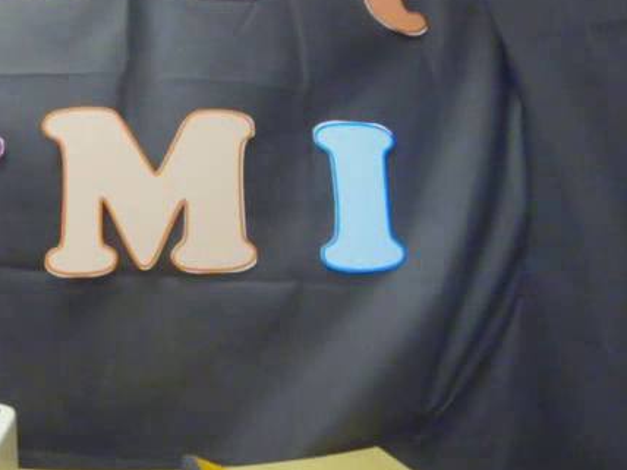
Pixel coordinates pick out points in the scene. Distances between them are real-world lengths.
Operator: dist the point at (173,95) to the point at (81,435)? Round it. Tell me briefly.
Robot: Roughly 0.67 m.
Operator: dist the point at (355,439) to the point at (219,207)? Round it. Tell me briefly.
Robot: Roughly 0.55 m.
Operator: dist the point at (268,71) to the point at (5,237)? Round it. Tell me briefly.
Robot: Roughly 0.56 m.
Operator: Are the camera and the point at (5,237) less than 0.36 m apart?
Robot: nope
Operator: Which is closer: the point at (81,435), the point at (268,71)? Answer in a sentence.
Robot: It looks like the point at (81,435) is nearer.
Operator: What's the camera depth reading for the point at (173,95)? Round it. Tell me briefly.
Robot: Depth: 0.74 m.
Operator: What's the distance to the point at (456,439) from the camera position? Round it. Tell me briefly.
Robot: Estimated at 0.86 m.
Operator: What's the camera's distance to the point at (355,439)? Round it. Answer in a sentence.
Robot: It's 0.84 m away.
